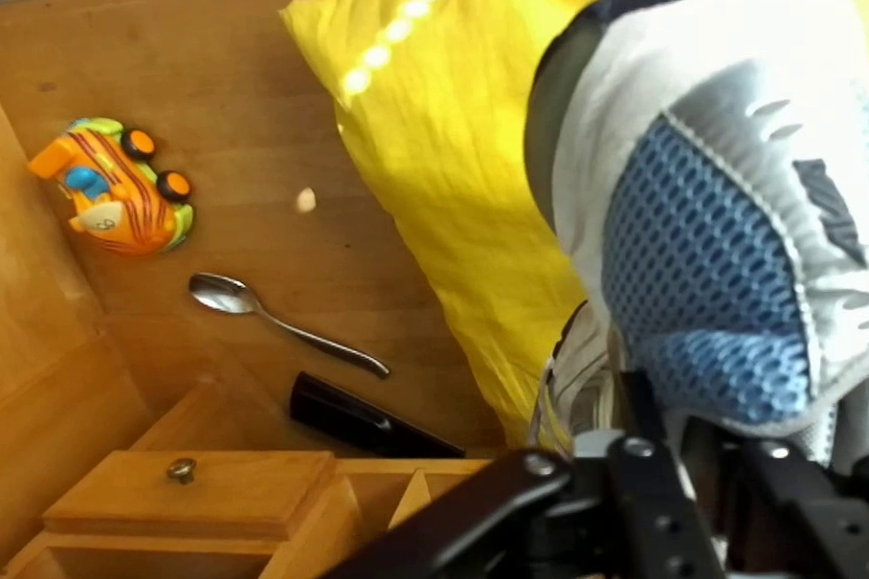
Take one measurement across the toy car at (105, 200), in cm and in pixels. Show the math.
Physical size ≈ 8.6 cm
Edge pixels: (71, 229), (149, 164)
Size in the image = √((149 - 71)² + (229 - 164)²) = 102 px
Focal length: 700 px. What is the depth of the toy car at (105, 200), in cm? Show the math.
Distance from the camera = focal length × physical size / size in the image = 700 × 8.6 / 102 = 59.0 cm
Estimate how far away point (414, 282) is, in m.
0.652
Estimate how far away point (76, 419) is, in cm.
69.0
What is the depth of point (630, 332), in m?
0.160
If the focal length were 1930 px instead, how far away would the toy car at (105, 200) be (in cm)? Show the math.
Distance from the camera = focal length × physical size / size in the image = 1930 × 8.6 / 102 = 162.7 cm
